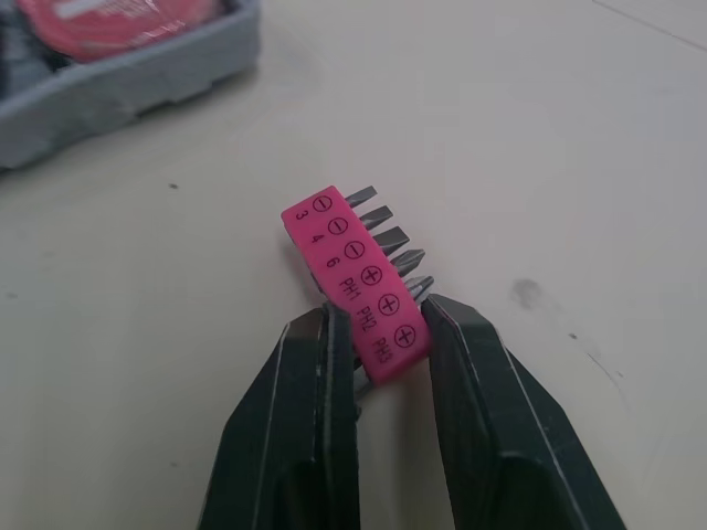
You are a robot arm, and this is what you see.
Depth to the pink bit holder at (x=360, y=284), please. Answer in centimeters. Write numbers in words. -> Ten centimetres.
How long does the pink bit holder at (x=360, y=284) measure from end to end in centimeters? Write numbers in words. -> Five centimetres.
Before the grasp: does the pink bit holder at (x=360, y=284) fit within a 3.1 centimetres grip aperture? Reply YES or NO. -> YES.
